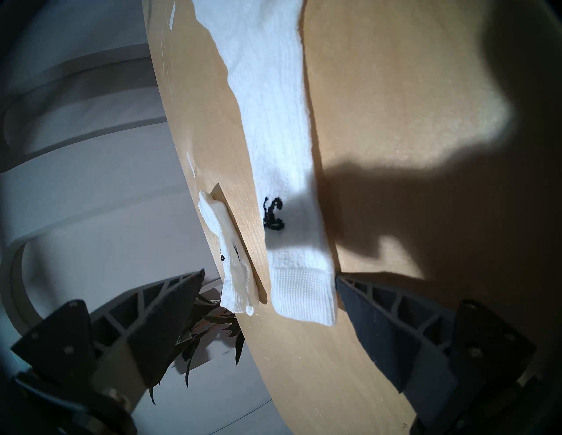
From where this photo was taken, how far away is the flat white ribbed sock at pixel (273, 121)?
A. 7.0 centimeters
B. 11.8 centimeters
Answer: B
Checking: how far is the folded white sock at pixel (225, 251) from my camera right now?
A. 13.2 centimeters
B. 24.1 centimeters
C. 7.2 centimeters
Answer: B
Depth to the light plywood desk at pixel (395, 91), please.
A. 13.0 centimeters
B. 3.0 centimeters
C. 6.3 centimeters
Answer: C
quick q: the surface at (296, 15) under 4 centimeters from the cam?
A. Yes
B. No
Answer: B
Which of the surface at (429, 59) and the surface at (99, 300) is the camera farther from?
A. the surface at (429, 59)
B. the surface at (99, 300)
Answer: B
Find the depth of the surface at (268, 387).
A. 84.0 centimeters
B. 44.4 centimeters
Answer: B
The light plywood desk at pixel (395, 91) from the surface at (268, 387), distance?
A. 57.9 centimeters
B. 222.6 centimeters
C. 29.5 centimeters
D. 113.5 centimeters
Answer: A
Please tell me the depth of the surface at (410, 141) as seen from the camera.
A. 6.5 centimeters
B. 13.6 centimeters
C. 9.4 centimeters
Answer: A
